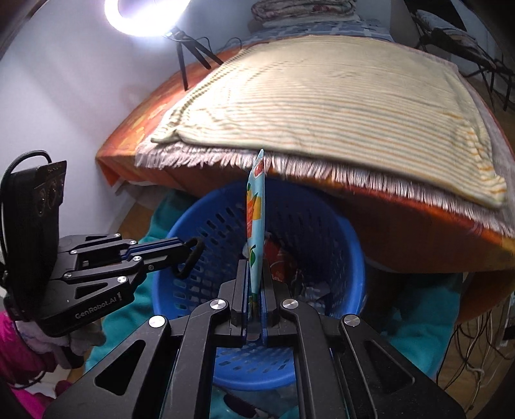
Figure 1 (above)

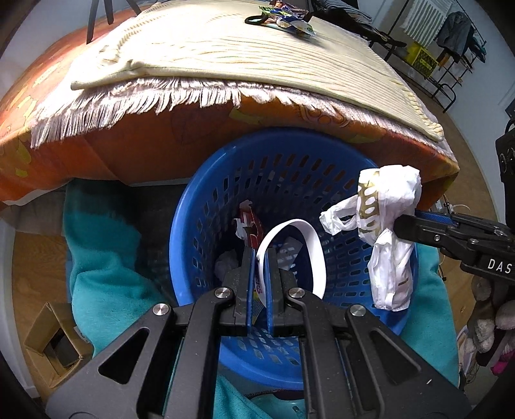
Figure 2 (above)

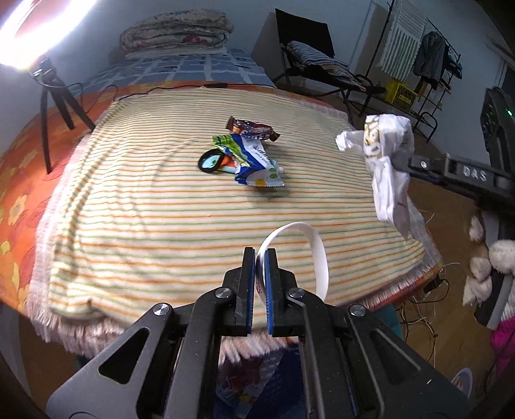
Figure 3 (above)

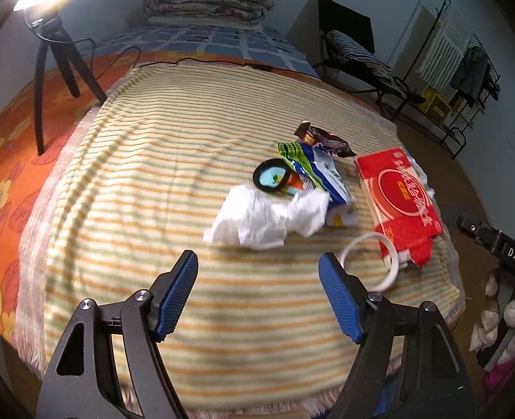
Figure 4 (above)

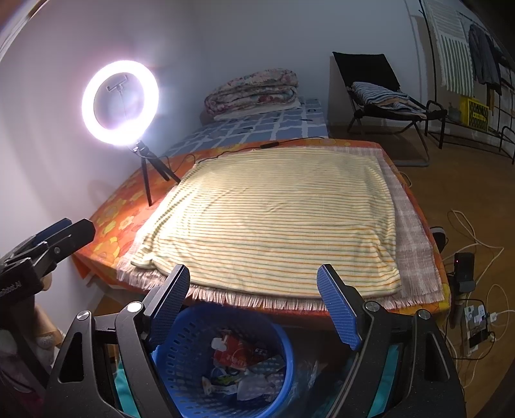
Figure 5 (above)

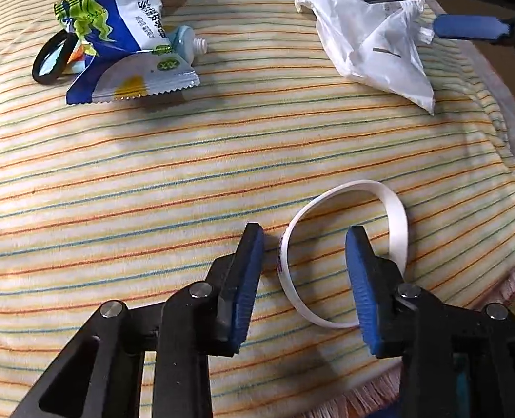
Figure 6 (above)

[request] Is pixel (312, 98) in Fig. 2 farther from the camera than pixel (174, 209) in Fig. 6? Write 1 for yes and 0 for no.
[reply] 1
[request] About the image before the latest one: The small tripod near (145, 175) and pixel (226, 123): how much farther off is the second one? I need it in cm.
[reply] Approx. 78.7 cm
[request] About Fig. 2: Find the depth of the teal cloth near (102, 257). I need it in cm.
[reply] Approx. 17.1 cm
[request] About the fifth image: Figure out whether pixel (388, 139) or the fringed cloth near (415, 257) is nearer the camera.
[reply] The fringed cloth near (415, 257)
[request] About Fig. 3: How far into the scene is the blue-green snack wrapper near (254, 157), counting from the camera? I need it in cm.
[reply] Approx. 24.5 cm
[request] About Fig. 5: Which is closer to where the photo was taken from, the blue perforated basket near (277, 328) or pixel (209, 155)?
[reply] The blue perforated basket near (277, 328)
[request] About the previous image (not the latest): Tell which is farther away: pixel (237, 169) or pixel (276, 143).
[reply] Pixel (276, 143)
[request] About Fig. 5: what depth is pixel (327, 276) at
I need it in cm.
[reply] Approx. 9.9 cm
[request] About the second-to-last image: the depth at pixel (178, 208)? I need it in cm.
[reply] Approx. 49.1 cm
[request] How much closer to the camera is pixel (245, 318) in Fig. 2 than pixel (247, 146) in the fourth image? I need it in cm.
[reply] 15.5 cm
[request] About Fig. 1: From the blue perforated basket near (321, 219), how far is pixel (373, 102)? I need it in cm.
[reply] Approx. 16.1 cm
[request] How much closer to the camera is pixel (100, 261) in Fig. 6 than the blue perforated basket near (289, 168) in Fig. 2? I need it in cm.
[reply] 12.6 cm
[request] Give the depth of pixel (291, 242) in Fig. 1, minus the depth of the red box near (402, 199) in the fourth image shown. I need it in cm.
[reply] 15.6 cm
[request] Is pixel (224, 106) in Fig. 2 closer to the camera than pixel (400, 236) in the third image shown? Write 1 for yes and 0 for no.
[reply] 1
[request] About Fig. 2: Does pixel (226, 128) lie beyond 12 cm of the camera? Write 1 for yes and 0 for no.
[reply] 1
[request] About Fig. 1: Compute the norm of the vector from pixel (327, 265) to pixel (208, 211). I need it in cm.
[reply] Approx. 21.9 cm
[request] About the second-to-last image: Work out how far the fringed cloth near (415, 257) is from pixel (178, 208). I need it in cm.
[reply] Approx. 53.6 cm
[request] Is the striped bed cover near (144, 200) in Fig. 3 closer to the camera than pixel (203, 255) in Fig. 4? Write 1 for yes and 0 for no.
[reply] 0
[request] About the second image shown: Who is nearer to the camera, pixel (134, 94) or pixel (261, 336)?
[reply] Pixel (134, 94)
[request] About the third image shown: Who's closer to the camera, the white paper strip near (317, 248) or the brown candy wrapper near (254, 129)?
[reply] The white paper strip
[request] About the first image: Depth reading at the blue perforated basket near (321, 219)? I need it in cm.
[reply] Approx. 22.6 cm
